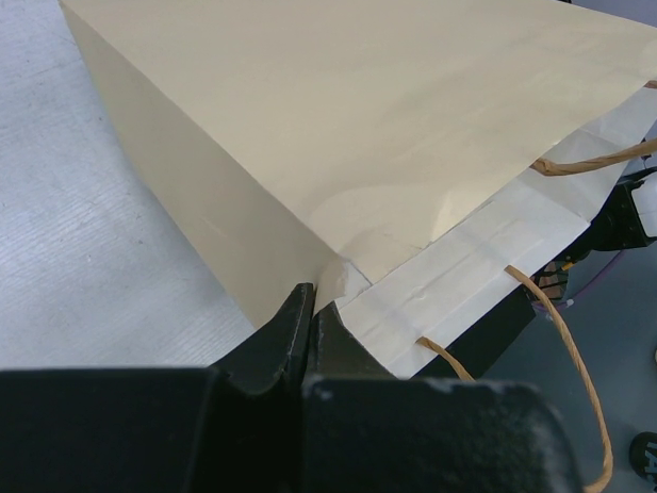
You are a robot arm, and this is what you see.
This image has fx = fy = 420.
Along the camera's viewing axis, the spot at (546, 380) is 53.4 centimetres out.
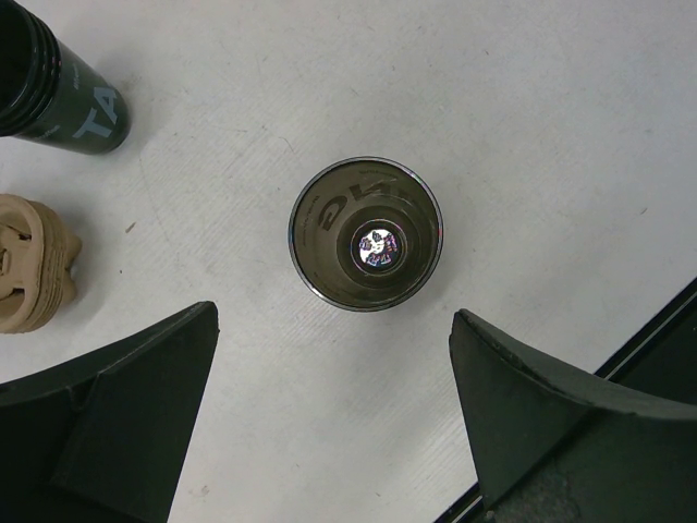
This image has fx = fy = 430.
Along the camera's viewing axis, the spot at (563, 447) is 7.0 centimetres out.
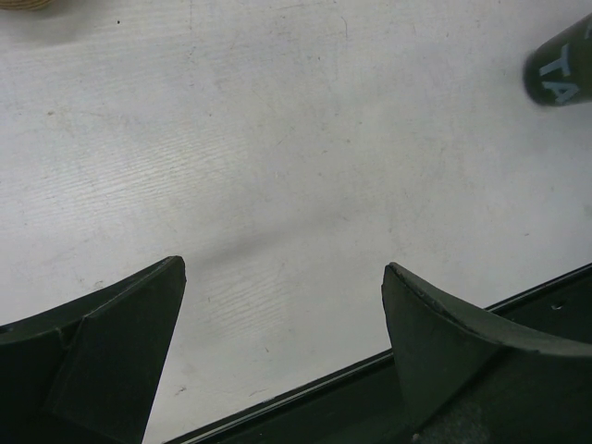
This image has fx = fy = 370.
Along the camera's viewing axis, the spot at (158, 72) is 27.7 centimetres out.
